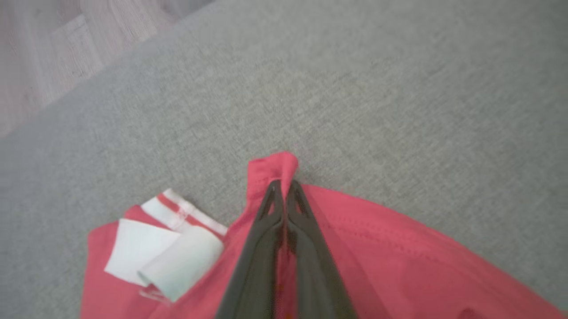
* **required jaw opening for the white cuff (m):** 0.021
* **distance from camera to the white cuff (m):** 0.098
